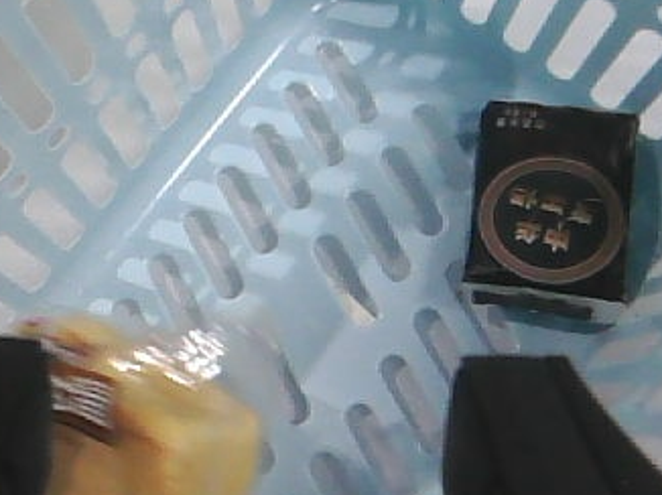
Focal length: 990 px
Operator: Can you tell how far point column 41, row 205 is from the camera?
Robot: Somewhere near 32.1 cm.
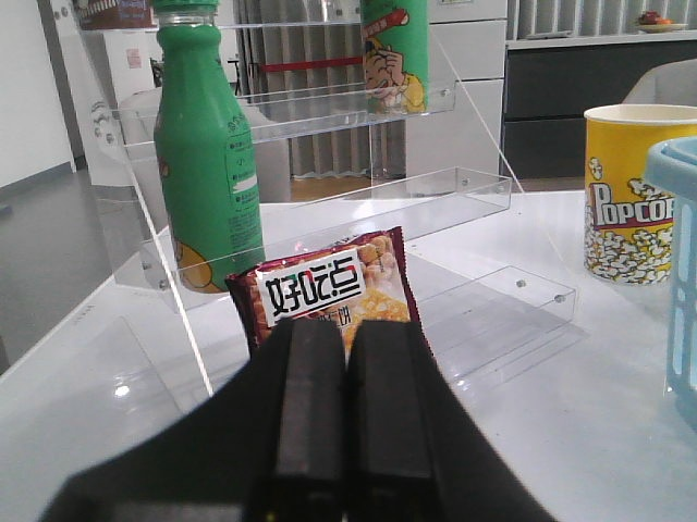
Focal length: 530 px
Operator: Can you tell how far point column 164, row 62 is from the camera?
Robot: Somewhere near 35.3 cm.
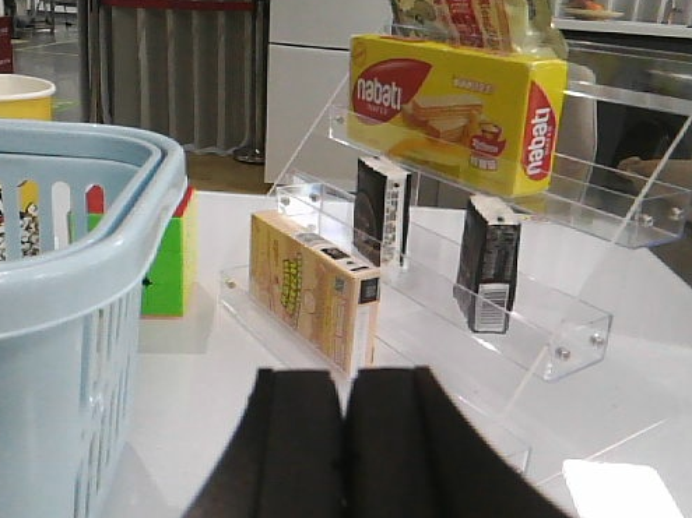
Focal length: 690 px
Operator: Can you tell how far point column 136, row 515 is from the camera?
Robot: Somewhere near 37.4 cm.
